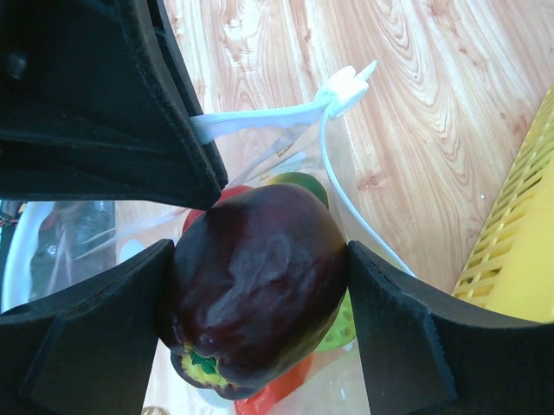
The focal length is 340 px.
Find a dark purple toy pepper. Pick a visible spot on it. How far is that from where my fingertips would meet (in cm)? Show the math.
Where the fingertips would meet: at (259, 249), depth ~ 14.9 cm
Dark purple toy pepper: at (255, 286), depth ~ 11.2 cm
Forward = object depth - fingertip depth = 11.2 - 14.9 = -3.7 cm
Right of the fingertips ~ 0.0 cm
Down from the fingertips ~ 0.7 cm
Straight-line distance = sqrt(forward**2 + right**2 + down**2) = sqrt((-3.7)**2 + 0.0**2 + 0.7**2) = 3.8 cm
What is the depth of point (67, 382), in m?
0.071
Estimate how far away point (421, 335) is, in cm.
7.2
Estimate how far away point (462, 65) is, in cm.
40.1
